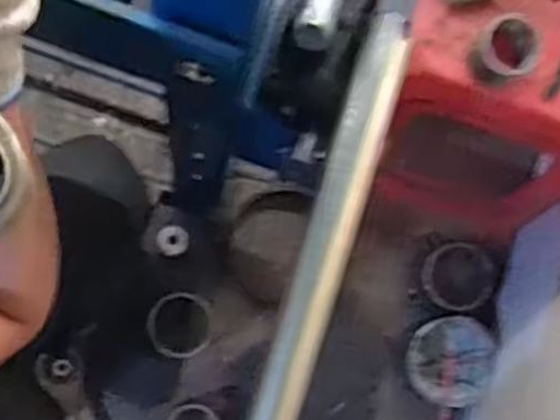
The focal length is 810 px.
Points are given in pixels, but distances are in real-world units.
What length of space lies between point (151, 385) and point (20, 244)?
1.865ft

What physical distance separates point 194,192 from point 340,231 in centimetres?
59.3

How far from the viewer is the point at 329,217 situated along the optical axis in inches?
20.68

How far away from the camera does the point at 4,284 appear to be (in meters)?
0.59

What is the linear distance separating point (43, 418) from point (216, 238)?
33.1cm

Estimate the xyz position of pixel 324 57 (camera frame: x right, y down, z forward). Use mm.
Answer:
(36, -121, 660)

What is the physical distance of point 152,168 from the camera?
114.4 cm

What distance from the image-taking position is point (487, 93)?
2.642ft

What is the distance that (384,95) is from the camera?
1.761 feet

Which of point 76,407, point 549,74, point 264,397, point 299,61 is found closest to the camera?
point 264,397

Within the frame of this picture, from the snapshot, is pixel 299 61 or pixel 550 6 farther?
pixel 550 6

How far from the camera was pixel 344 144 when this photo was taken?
531 millimetres

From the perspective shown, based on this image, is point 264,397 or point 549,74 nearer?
point 264,397

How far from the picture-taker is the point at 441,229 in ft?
3.69

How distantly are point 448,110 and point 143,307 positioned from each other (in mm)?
504

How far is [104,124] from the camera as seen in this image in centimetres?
115.2

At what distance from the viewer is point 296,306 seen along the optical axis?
51.9cm

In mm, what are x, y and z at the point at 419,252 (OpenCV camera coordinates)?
(198, 61, 1141)

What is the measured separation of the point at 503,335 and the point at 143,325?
1.614ft

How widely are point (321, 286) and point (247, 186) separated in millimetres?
583

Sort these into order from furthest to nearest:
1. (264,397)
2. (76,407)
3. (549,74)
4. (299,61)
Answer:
(76,407), (549,74), (299,61), (264,397)

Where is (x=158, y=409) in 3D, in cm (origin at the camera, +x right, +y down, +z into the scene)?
(-16.9, 27.9, 111.5)
